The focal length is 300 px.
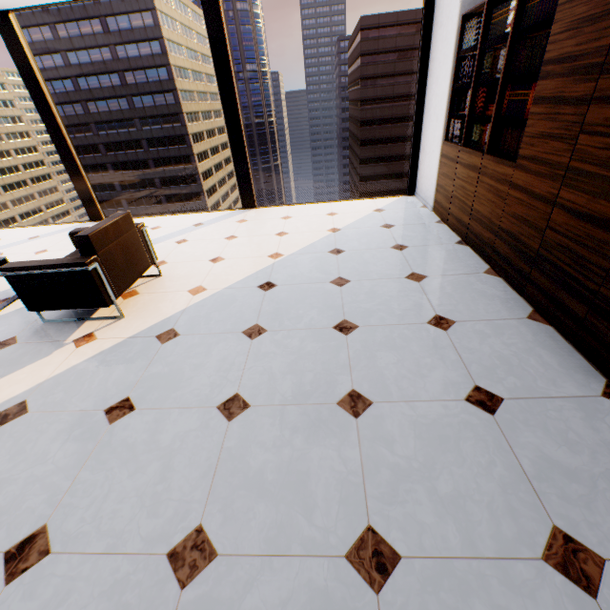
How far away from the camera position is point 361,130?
53656 millimetres

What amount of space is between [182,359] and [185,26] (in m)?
79.8

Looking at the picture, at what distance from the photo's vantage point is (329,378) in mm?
2025

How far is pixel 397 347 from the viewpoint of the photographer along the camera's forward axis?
2.22 meters

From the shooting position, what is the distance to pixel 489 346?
214 cm

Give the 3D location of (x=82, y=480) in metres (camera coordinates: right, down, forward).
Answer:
(-1.16, 0.92, 1.59)

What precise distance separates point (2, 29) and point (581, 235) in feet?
24.4

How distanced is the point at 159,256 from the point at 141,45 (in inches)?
2632

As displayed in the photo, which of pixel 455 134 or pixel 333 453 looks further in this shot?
pixel 455 134

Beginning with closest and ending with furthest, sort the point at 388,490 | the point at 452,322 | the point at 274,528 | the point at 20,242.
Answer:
the point at 274,528
the point at 388,490
the point at 452,322
the point at 20,242

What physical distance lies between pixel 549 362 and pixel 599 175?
3.77 ft

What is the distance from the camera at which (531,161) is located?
2354 mm

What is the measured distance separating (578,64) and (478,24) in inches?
73.7

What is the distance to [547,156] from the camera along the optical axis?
2.18 metres

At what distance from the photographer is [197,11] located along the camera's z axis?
211ft

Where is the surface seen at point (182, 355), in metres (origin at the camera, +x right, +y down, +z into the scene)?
(-0.95, 0.39, 2.36)

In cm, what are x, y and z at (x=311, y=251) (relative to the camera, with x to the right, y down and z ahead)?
(8, -67, 380)

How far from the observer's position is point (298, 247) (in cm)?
394

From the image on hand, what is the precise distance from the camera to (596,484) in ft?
4.47

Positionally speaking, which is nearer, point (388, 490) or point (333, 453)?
point (388, 490)

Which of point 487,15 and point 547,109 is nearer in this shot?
point 547,109

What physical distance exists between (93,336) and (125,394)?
0.93 m

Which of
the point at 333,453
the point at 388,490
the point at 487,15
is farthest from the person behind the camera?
the point at 487,15
